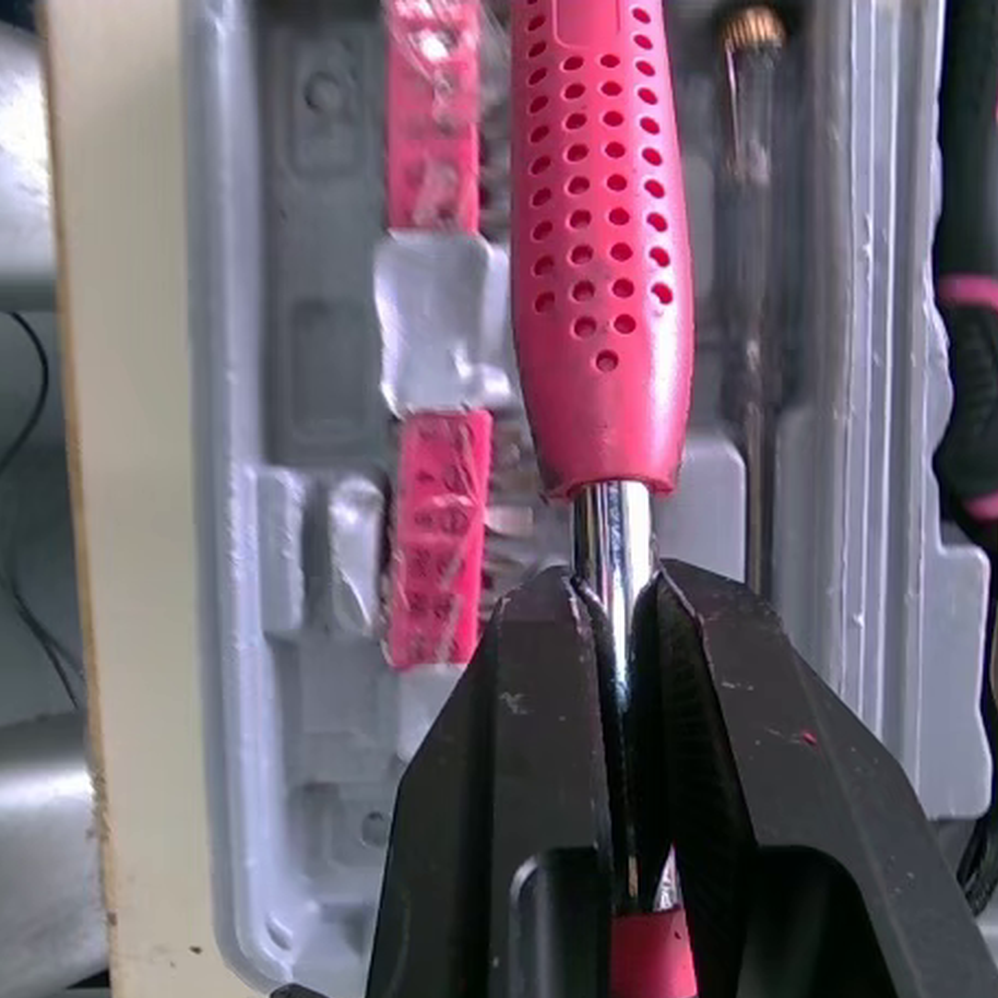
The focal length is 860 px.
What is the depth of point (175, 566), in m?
0.172
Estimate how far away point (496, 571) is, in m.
0.159
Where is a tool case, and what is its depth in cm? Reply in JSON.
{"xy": [311, 370], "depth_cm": 16.0}
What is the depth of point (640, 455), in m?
0.095
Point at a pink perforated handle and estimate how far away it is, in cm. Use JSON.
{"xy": [603, 267], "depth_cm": 9.8}
